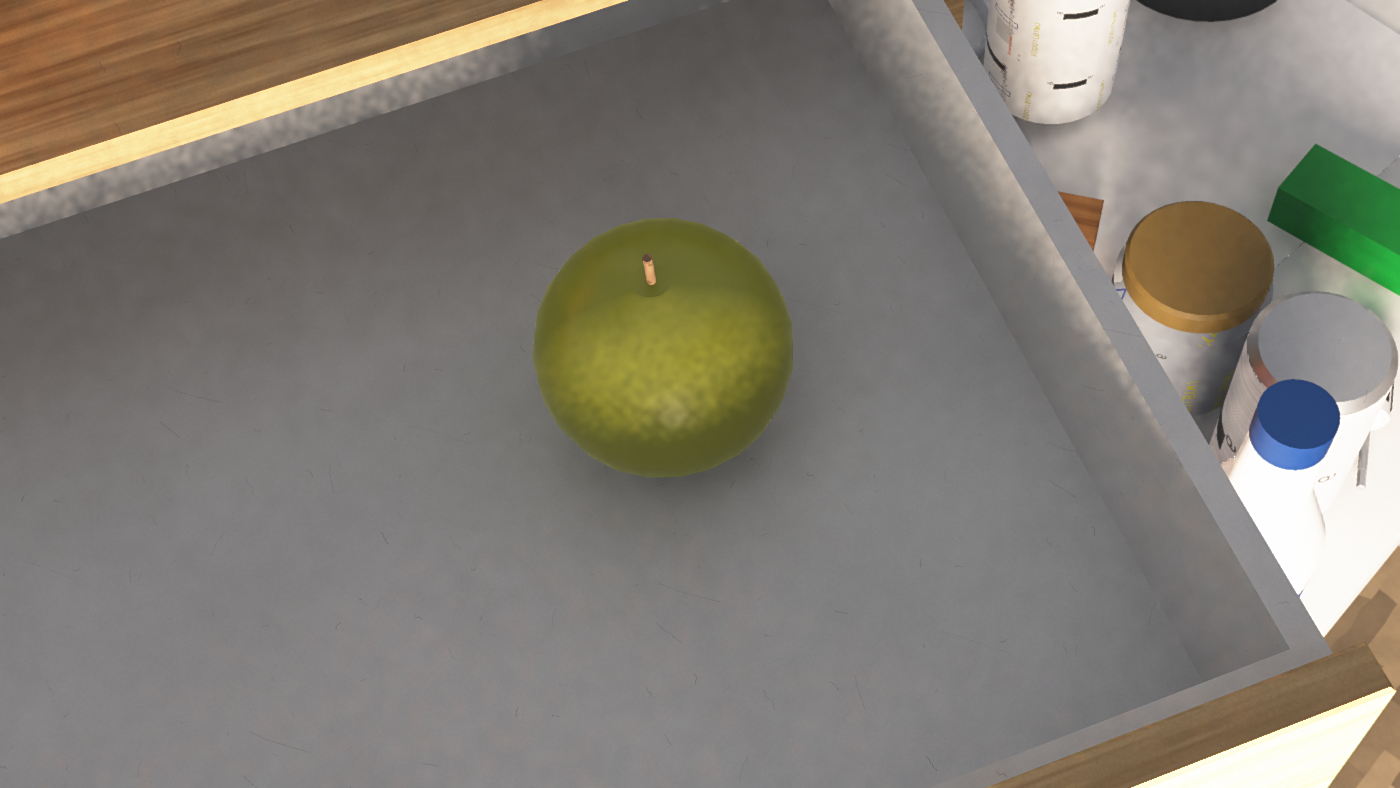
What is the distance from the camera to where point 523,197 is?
548 millimetres

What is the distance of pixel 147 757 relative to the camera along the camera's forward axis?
0.46 meters

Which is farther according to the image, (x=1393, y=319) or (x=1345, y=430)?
(x=1393, y=319)

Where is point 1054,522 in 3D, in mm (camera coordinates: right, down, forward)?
(95, 35, 478)

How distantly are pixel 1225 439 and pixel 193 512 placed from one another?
1.755ft

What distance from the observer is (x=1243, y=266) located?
2.802 feet

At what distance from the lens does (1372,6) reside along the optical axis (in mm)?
1054

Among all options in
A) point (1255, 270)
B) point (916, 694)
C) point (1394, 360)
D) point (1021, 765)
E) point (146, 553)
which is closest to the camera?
point (1021, 765)

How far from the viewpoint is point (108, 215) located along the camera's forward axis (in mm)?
557

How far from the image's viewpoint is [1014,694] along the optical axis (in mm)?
454

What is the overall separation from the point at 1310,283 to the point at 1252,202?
0.193 ft

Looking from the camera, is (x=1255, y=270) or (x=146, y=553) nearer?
(x=146, y=553)

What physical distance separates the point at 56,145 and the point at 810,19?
241 mm

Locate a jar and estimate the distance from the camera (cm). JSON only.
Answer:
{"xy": [1196, 293], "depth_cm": 84.8}

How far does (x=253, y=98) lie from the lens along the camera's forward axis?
0.46 meters

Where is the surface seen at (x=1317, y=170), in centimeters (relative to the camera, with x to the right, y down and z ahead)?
(33.3, -12.1, 95.8)

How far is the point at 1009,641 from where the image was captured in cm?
46.2

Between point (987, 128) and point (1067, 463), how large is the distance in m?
0.09
